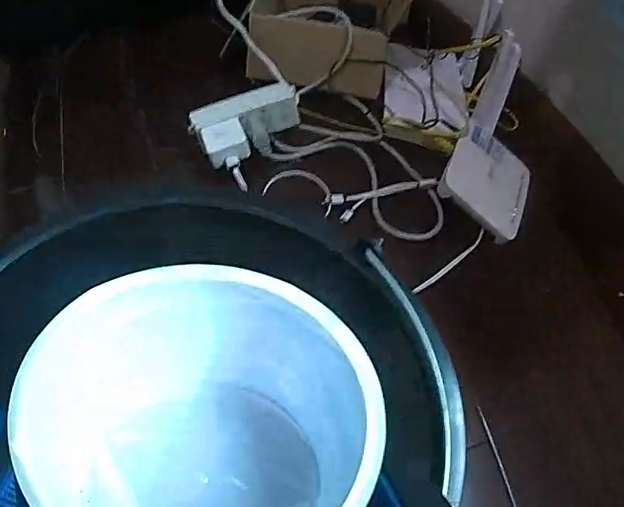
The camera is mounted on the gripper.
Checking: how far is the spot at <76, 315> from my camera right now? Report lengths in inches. It's about 4.3 in away.
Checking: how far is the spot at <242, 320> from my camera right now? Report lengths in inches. It's about 5.1 in away.
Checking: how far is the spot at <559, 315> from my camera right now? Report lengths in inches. It's about 20.8 in away.
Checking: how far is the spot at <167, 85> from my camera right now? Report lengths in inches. It's about 27.5 in away.
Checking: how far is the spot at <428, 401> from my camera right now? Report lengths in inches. It's about 7.6 in away.
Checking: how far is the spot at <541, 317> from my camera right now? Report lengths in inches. It's about 20.6 in away.
